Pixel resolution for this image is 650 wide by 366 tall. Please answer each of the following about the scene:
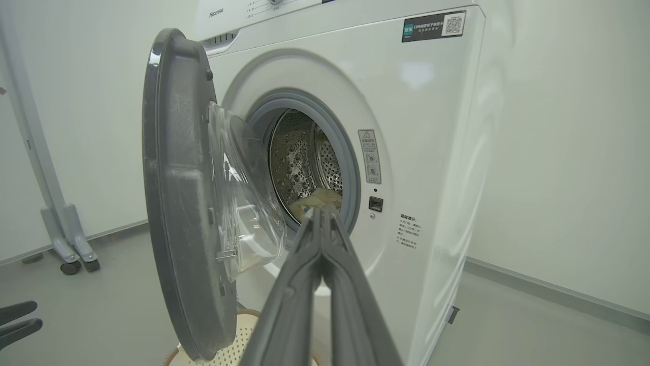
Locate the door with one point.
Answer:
(172,203)

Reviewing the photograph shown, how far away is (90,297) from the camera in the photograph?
0.757 metres

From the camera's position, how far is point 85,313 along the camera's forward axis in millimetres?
699

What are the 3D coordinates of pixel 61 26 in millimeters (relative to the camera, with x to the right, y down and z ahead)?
(-927, -539, 811)

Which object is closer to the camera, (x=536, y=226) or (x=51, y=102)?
(x=536, y=226)

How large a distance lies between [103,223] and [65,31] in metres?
0.761

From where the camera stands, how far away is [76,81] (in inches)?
34.76

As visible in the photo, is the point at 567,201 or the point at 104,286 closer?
the point at 567,201

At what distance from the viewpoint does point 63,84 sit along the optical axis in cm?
86.1

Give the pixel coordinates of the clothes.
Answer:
(320, 197)

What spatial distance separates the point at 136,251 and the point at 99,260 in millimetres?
128

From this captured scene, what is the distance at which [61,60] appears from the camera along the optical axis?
32.94 inches

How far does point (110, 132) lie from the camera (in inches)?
39.59

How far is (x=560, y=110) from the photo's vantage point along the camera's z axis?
0.602 metres

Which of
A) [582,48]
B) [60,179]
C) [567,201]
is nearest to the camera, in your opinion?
[582,48]

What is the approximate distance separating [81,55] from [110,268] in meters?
0.798

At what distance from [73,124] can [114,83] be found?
22.2 cm

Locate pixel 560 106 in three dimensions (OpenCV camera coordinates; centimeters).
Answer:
(58.6, -18.4, 60.0)

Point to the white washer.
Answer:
[447, 126]

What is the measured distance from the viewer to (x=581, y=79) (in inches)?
22.19
